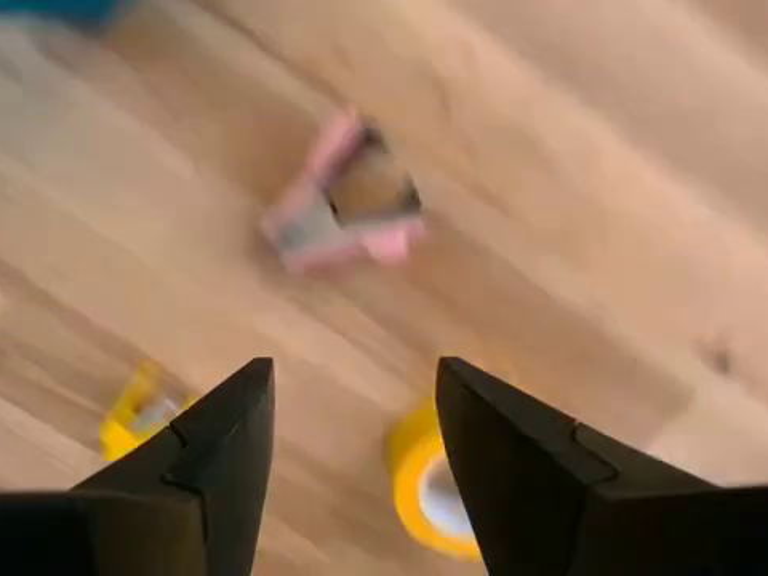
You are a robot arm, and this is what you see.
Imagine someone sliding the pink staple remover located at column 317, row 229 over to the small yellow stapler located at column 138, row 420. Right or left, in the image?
Left.

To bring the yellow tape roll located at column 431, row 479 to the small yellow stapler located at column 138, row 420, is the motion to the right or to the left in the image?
Left.

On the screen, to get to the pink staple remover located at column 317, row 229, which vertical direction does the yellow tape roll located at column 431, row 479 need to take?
Up.

